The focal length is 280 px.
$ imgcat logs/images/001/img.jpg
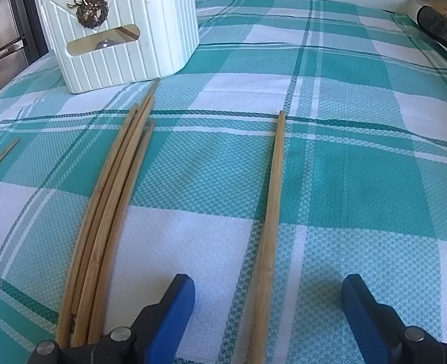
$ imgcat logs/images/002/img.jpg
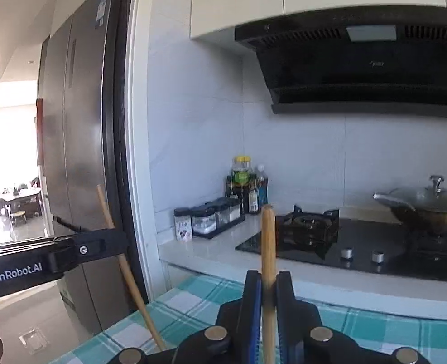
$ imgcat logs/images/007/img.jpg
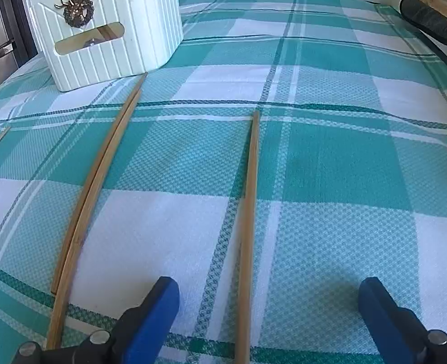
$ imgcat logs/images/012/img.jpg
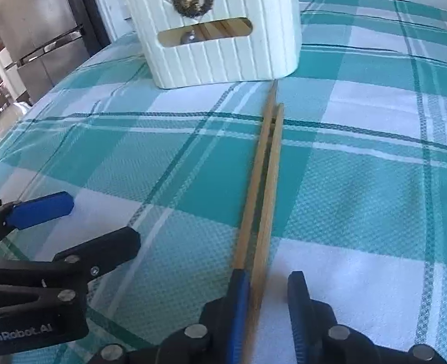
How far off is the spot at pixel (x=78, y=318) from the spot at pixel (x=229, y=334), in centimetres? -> 5.8 centimeters
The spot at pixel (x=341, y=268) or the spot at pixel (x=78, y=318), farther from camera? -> the spot at pixel (x=341, y=268)
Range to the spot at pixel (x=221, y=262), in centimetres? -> 13.9 centimeters
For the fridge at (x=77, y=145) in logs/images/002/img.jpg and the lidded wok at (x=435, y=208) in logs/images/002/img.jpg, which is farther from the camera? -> the fridge
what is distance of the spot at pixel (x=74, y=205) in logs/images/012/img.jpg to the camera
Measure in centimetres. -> 20.5 centimeters
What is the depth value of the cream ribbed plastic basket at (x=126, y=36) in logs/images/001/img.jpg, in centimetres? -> 24.5 centimeters
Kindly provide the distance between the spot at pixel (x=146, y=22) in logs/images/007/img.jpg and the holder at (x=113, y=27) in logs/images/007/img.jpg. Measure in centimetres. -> 3.6 centimeters
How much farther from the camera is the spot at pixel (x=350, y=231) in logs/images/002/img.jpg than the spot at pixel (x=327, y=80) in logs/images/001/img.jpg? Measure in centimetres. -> 64.3 centimeters
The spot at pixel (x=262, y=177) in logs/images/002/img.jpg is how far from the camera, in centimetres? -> 123.4 centimeters
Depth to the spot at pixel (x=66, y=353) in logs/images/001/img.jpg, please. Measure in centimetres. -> 6.6 centimeters
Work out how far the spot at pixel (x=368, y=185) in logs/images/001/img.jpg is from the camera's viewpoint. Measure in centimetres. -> 14.9 centimeters
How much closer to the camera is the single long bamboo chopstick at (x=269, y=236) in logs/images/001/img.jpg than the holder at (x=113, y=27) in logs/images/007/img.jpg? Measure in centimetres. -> 10.9 centimeters
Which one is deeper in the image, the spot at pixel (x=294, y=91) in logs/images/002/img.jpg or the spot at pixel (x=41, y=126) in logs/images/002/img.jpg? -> the spot at pixel (x=41, y=126) in logs/images/002/img.jpg
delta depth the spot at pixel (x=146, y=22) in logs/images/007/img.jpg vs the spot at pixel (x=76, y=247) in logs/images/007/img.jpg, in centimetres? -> 10.8 centimeters
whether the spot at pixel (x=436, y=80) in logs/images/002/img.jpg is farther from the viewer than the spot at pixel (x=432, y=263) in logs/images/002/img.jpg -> yes
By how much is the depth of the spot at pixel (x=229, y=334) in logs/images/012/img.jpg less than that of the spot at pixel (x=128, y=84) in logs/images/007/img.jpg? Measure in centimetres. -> 19.5 centimeters
